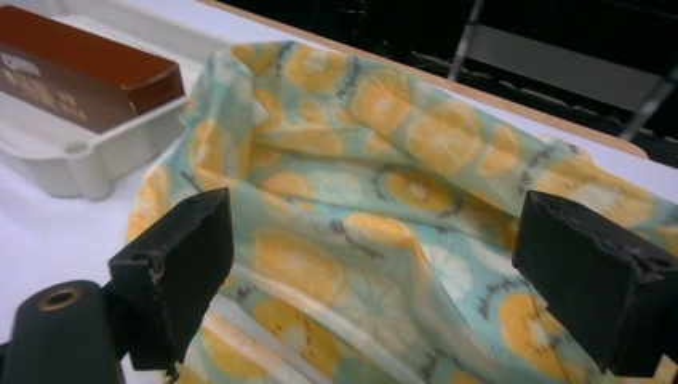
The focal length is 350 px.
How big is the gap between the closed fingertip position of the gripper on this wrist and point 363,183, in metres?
0.15

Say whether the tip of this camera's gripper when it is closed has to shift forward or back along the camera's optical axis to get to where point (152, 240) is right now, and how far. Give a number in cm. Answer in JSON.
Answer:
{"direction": "back", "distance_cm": 4.6}

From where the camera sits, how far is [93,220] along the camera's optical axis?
21.3 cm

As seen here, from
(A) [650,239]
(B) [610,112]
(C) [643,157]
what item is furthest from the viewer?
(B) [610,112]

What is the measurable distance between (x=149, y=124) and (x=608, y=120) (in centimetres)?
210.0

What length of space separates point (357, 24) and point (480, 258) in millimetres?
1823

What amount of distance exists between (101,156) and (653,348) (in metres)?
0.26

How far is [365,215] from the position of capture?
233 mm

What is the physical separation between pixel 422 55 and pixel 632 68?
3.081ft

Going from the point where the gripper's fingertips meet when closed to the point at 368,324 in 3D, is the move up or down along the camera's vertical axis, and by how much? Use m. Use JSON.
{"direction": "down", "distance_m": 0.053}

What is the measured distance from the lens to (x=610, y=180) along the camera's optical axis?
6.77 inches

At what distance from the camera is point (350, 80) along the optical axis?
265 mm

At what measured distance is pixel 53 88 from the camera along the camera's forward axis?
0.25 metres

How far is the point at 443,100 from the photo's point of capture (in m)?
0.23

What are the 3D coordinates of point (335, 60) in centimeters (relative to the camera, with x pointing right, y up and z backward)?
(-0.3, 9.7, -25.7)

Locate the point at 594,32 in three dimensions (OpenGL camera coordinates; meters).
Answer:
(1.013, 0.629, -1.367)

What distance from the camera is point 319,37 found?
54.2 centimetres

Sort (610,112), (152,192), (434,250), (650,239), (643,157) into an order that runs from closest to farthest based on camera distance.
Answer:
(650,239) < (152,192) < (434,250) < (643,157) < (610,112)

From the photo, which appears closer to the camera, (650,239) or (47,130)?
(650,239)

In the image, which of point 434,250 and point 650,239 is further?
point 434,250

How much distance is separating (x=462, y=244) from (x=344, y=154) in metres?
0.10

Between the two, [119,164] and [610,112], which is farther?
[610,112]

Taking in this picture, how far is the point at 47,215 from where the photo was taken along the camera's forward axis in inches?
8.34

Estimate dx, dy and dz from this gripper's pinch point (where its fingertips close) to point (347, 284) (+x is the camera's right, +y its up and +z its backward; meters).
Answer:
(-0.005, -0.036, -0.048)

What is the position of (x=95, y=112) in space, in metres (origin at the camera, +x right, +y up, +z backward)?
(-0.175, 0.057, -0.248)

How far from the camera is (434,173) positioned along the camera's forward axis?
0.25 metres

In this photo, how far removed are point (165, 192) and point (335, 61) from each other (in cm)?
15.0
